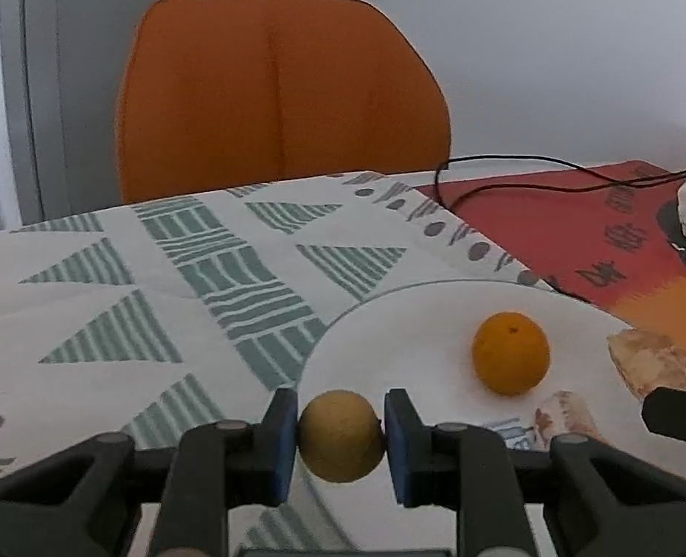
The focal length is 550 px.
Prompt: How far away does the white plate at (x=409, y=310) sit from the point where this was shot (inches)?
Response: 11.2 inches

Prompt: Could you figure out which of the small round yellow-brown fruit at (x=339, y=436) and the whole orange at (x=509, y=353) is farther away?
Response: The whole orange

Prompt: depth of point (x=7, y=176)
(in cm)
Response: 136.5 centimetres

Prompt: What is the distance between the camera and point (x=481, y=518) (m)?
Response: 0.071 metres

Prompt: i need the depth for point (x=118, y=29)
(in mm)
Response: 1344 millimetres

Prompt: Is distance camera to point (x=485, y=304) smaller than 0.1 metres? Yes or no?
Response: No

